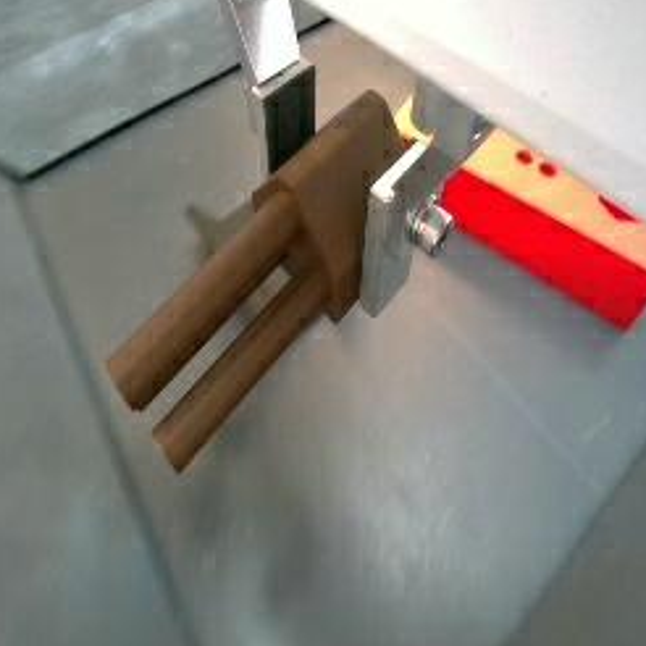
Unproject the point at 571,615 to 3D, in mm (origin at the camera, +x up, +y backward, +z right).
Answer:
(-120, -226, 135)

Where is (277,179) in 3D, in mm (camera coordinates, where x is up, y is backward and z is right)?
(30, -114, -13)

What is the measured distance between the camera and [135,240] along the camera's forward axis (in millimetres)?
379

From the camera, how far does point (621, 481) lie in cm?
27.9

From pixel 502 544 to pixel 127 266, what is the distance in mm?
341

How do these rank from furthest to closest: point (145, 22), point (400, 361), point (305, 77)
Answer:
point (145, 22) → point (400, 361) → point (305, 77)

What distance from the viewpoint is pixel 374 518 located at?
26.9 cm

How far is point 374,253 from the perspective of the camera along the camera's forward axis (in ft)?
0.370

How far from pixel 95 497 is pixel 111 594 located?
49 millimetres

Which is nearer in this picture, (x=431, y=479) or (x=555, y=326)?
(x=431, y=479)

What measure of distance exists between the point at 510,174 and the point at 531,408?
143 millimetres

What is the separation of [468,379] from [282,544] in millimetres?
164

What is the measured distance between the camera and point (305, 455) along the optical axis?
0.946 feet

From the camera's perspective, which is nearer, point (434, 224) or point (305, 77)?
point (434, 224)

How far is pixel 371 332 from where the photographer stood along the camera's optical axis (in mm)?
332

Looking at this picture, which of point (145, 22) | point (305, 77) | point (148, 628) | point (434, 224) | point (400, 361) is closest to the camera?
point (434, 224)

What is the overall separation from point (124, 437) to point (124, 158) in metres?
0.247

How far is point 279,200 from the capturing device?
4.52 inches

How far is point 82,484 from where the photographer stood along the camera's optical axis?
0.823 feet

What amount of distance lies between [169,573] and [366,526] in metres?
0.127

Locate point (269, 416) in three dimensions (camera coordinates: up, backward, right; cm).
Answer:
(-5.1, -30.2, -4.0)

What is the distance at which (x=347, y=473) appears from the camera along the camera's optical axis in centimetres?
28.2

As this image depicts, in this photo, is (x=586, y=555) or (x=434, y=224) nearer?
(x=434, y=224)
